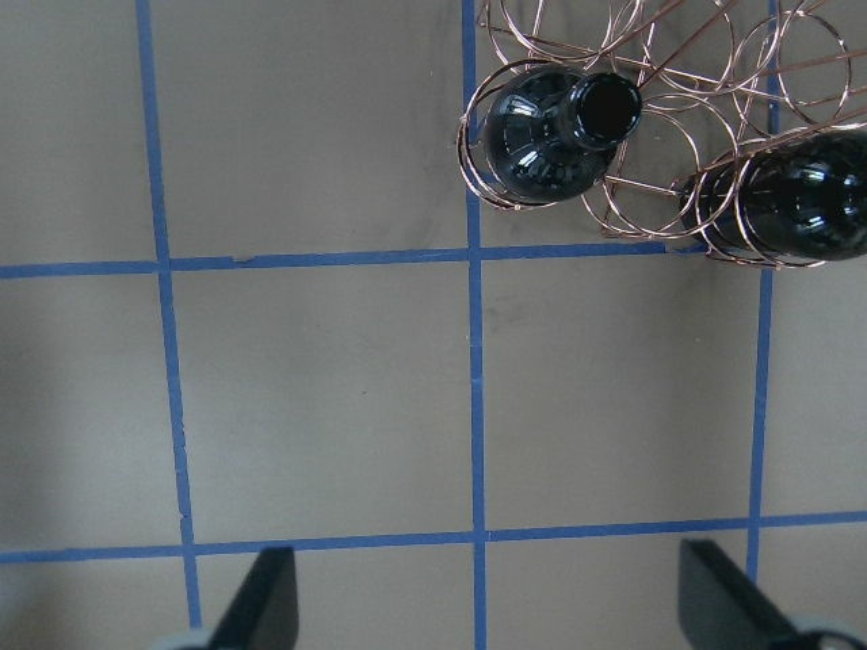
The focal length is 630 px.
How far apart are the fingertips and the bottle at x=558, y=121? 196mm.
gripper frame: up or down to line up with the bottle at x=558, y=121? Up.
